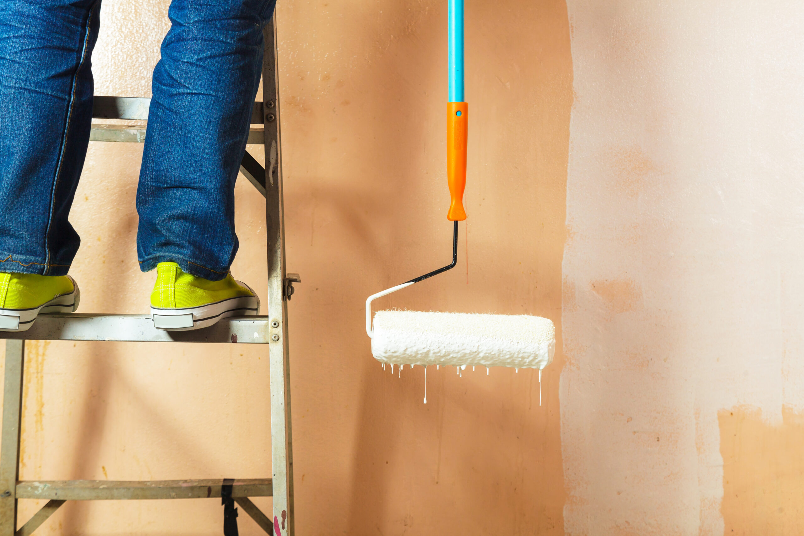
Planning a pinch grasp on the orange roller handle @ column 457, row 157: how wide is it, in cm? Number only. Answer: 2.6
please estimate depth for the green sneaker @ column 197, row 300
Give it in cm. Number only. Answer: 72.4
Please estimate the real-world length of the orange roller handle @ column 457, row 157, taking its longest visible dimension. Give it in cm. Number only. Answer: 16.5
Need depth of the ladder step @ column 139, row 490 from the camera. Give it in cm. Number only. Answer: 96.9
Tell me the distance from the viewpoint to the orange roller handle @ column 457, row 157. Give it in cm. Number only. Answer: 79.8
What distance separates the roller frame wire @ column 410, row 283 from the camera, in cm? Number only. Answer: 80.5
